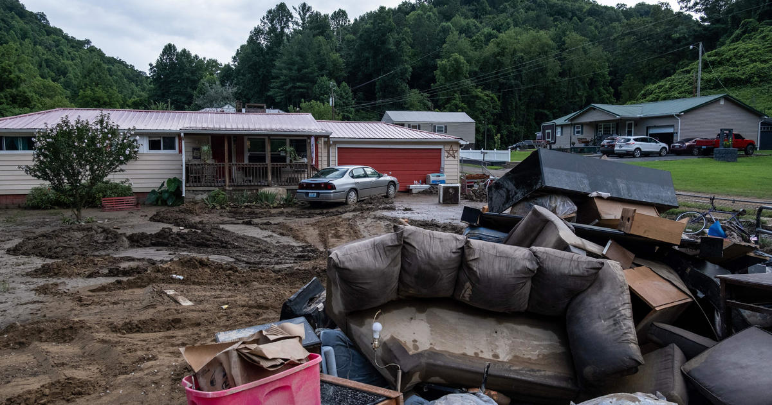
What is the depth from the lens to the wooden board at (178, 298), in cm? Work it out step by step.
Edges: (163, 291), (194, 304)
True size across the line of sight ≈ 44.1 cm
Apparent size = √((194 − 163)² + (304 − 291)²) = 34 px
Focal length ≈ 500 px
Distance = focal length × true size ÷ apparent size = 500 × 44.1 ÷ 34 = 648.5 cm
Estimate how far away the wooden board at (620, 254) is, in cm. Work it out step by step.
Edges: (604, 247), (632, 265)
True size across the line of sight ≈ 31.4 cm
Apparent size = √((632 − 604)² + (265 − 247)²) = 33 px
Distance = focal length × true size ÷ apparent size = 500 × 31.4 ÷ 33 = 475.8 cm
